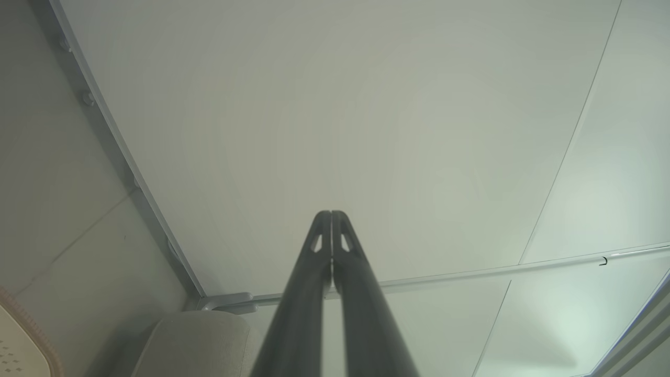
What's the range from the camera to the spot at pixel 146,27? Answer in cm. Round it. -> Around 48 centimeters.
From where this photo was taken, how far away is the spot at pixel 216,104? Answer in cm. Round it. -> Close to 57 centimeters.
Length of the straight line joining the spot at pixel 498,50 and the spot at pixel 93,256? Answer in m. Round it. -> About 1.06 meters, straight-line.
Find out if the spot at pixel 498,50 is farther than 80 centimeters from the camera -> No.
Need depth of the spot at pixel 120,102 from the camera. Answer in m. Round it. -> It's about 0.55 meters away.
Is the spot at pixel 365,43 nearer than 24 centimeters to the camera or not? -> No.
